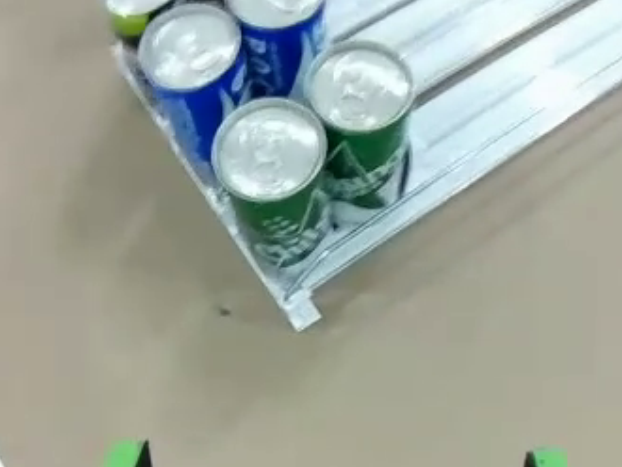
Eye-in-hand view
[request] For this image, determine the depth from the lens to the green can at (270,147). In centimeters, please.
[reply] About 30.6cm.
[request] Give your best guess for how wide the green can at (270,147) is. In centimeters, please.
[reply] About 4.5cm.
